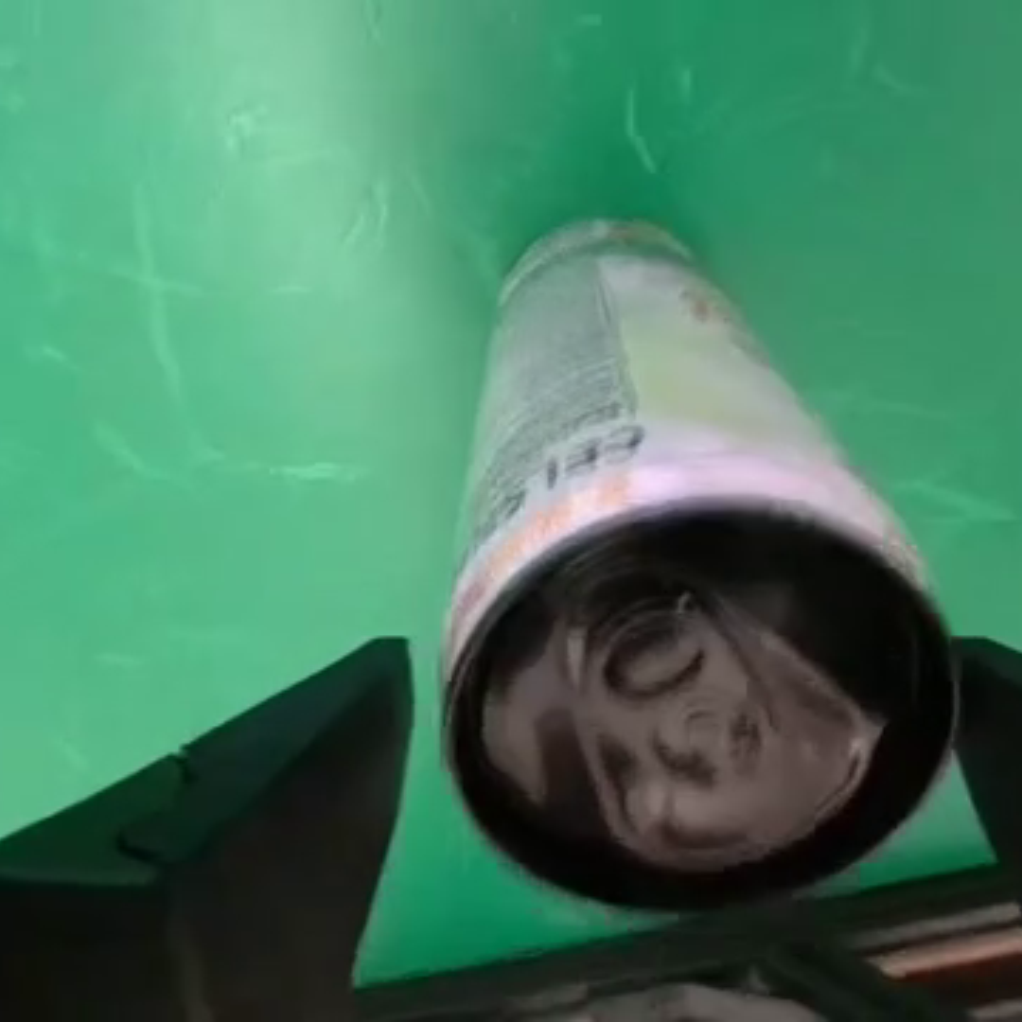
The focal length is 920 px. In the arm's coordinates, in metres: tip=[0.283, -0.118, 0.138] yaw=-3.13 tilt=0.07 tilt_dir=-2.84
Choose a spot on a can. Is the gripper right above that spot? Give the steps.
Can: at (705, 685)
Spot straight below the gripper: (680, 683)
Offset right in the image ≈ 0.001 m
Offset up in the image ≈ 0.006 m
Image right, in the arm's axes = (cos(yaw), sin(yaw)) = (cos(-3.13), sin(-3.13)) = (-1.000, -0.012)
Image up, in the arm's axes = (-sin(yaw), cos(yaw)) = (0.012, -1.000)
Move = offset right * image right + offset up * image up = 0.001 * (-1.000, -0.012) + 0.006 * (0.012, -1.000) = (-0.001, -0.006) m
Target = tip + move = (0.283, -0.118) + (-0.001, -0.006) = (0.282, -0.124) m
Length of the move = sqrt((-0.001)^2 + (-0.006)^2) = 0.006 m
Lined up (within 0.02 m)? 0.006 < 0.02, so yes
